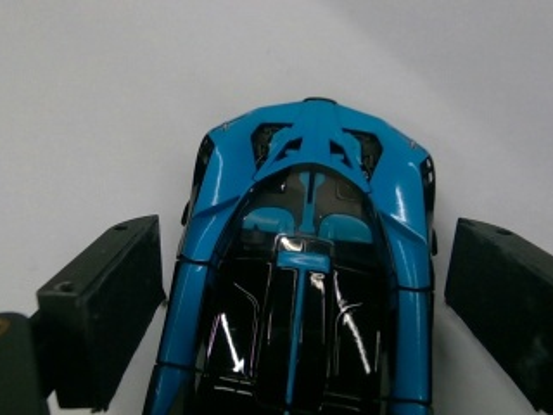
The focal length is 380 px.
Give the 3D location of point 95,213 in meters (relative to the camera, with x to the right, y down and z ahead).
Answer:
(-0.065, 0.002, 0.133)

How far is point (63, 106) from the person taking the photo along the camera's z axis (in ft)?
0.501

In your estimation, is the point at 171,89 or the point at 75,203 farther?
the point at 171,89

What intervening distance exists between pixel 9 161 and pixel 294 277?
12.9 cm

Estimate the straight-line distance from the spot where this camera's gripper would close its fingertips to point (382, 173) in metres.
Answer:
0.034

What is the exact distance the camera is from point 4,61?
163 millimetres

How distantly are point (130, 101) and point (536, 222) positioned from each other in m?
0.158

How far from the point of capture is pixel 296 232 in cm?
8.4

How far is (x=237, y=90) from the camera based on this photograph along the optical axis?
0.154 m

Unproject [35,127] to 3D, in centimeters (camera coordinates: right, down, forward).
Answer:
(-9.8, -3.3, 14.9)

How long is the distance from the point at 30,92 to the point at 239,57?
90 mm

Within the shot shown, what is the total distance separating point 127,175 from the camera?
13.9cm

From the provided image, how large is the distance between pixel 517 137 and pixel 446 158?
0.029 meters

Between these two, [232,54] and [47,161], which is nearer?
[47,161]

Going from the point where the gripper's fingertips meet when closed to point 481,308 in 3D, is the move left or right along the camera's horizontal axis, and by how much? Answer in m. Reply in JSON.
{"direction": "right", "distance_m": 0.039}

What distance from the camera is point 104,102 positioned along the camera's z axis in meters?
0.153

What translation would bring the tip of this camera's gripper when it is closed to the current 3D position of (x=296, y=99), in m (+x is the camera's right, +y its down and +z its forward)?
(0.002, -0.050, 0.039)

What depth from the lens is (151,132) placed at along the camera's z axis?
14.7 centimetres

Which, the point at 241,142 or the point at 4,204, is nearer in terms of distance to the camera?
the point at 241,142

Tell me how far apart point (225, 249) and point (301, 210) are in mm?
19

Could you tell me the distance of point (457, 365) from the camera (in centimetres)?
11.4

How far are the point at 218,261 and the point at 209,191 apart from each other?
1.7 centimetres

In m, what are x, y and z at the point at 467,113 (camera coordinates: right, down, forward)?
(0.074, -0.037, 0.147)

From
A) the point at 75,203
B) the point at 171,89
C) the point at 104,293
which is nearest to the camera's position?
the point at 104,293

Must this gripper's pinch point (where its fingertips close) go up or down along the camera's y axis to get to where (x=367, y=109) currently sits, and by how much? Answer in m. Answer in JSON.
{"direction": "up", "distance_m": 0.045}

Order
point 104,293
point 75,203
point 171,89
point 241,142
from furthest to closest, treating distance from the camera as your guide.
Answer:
point 171,89 > point 75,203 > point 241,142 > point 104,293

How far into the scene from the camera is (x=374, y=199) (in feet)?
0.283
